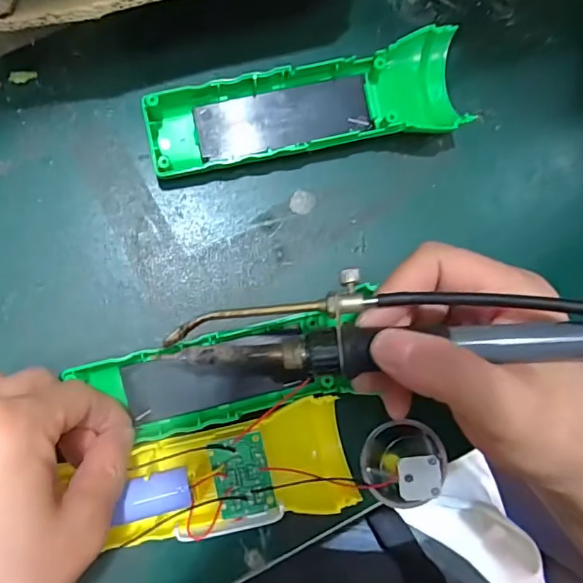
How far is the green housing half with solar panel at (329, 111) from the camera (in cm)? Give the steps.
Edges: (148, 138), (445, 76)
True size ≈ 16.0 cm
Size in pixels = √((445 - 148)² + (138 - 76)²) = 303 px
Focal length ≈ 480 px
Distance from the camera = focal length × true size / size in pixels = 480 × 16.0 / 303 = 25.3 cm
